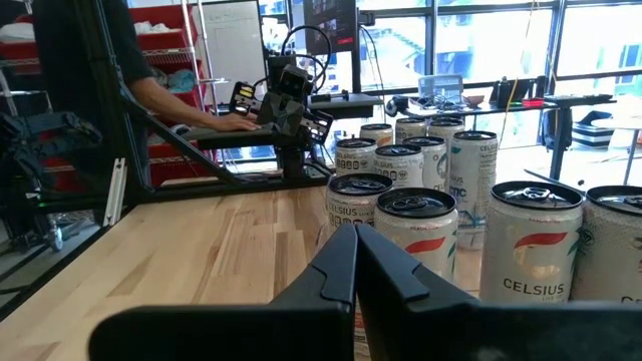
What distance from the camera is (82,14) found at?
0.61 m

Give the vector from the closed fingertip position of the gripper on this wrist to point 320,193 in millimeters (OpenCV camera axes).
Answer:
(-27, 9, 621)

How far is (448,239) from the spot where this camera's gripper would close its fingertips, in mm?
117

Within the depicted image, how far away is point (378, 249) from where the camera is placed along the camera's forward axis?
3.30 inches

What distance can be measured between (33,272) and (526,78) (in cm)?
321.3

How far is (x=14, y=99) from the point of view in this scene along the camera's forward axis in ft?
7.58

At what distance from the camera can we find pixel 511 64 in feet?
12.27

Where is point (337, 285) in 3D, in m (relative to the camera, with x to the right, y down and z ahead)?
(0.002, 0.021, 0.065)

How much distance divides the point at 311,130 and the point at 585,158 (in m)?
4.08

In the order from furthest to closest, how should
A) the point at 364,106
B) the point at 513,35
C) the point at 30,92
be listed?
the point at 513,35 > the point at 30,92 > the point at 364,106

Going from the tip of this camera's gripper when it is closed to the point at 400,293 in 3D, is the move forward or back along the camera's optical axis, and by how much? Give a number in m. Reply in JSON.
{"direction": "back", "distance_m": 0.048}

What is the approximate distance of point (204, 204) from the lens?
70.7cm

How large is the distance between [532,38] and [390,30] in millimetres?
1703

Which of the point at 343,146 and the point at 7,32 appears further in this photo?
the point at 7,32

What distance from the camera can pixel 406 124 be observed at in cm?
55.0

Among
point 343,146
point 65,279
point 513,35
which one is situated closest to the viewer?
point 343,146

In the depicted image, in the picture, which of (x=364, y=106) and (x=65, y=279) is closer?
(x=65, y=279)

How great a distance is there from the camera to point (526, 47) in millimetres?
3734

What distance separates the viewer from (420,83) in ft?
10.22

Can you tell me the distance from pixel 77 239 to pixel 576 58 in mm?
4959

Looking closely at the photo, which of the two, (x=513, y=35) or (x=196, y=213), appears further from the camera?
(x=513, y=35)

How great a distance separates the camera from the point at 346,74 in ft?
4.72

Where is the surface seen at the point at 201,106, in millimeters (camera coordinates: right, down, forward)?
(-908, -531, 2330)

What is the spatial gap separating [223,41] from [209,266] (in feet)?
8.97

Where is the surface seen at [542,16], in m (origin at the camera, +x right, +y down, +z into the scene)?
(2.435, -1.867, 3.667)

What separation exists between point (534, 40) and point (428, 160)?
4.34 meters

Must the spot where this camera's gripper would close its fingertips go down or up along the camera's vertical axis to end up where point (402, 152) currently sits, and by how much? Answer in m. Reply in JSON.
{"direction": "up", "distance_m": 0.050}
